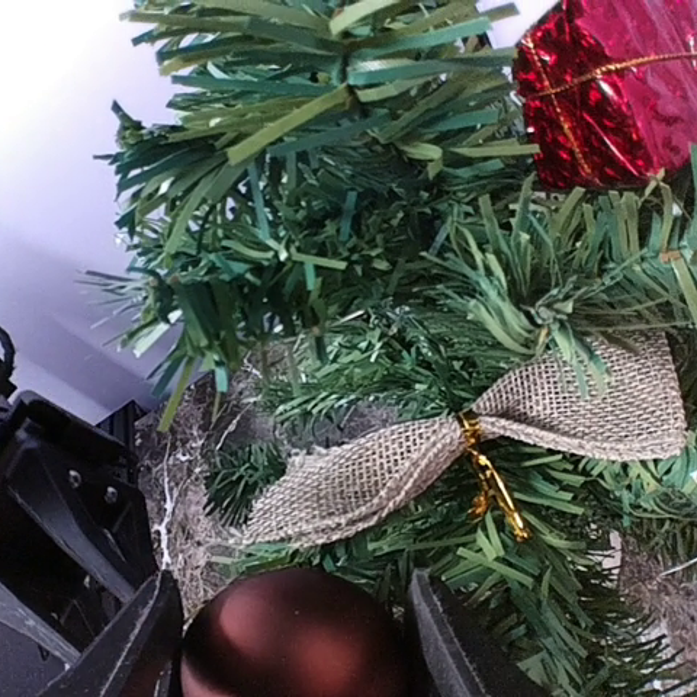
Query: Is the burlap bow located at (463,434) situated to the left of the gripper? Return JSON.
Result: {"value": false}
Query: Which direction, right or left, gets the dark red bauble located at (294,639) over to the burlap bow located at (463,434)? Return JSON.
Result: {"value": "right"}
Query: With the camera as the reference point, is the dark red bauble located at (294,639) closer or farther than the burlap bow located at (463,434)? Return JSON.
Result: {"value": "closer"}
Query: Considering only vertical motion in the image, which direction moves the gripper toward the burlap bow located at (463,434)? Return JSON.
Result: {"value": "up"}
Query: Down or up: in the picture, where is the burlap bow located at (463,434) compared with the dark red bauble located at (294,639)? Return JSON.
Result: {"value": "up"}
